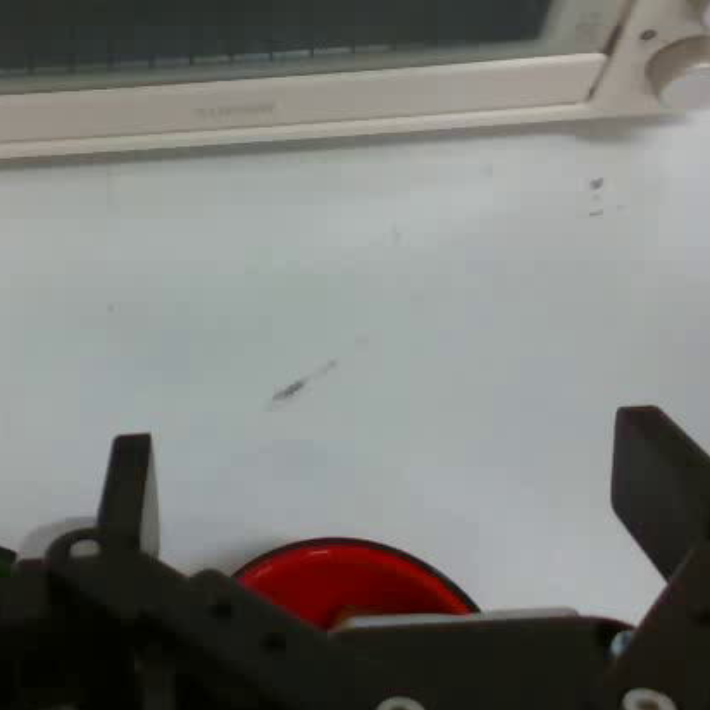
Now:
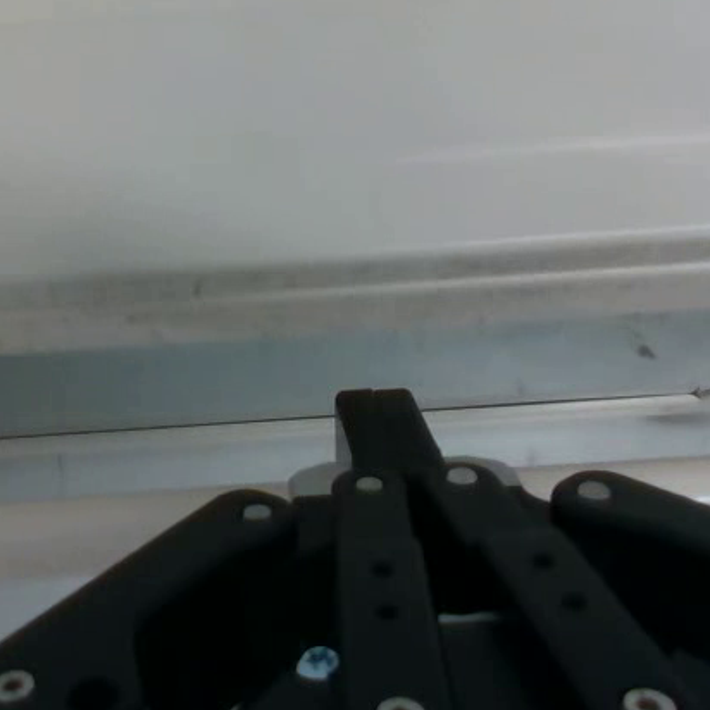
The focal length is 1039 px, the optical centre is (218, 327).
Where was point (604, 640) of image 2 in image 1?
on the gripper
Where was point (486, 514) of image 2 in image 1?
on the gripper
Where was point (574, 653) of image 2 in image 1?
on the gripper
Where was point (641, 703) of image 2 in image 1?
on the gripper
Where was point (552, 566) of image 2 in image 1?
on the gripper
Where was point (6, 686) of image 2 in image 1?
on the gripper
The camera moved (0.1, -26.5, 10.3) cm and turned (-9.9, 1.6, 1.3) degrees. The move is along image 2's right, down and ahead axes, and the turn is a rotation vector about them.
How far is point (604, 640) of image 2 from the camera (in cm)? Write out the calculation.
Match in image 1: it moves with the camera, so can't triangulate
Depth ≈ 10.4 cm
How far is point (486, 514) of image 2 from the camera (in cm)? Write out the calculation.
Match in image 1: it moves with the camera, so can't triangulate
Depth ≈ 13.7 cm
